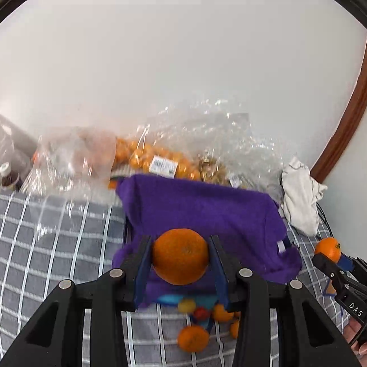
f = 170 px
Question: Order the grey checked bedspread at column 41, row 254 and the purple towel at column 206, row 214 by distance to the camera: which is closest?
Answer: grey checked bedspread

Question: Could you check which is nearer to the camera, the orange at column 181, row 256 or pixel column 188, row 104?
Answer: orange at column 181, row 256

Question: Depth to pixel column 106, row 106, please. (in centimetres) Round it. Digits only.
Answer: 37

Question: Need to know how much deeper pixel column 234, row 227 is than pixel column 163, row 325. (in centimetres) Round it. Digits only.
Answer: 16

Question: Is the distance from the camera to pixel column 65, row 178 smaller than the distance from the camera to pixel column 238, row 78? True or false?
Answer: True

Question: What distance is pixel column 196, row 221 from the camera at? (in centimetres) Round it. Digits only.
Answer: 32

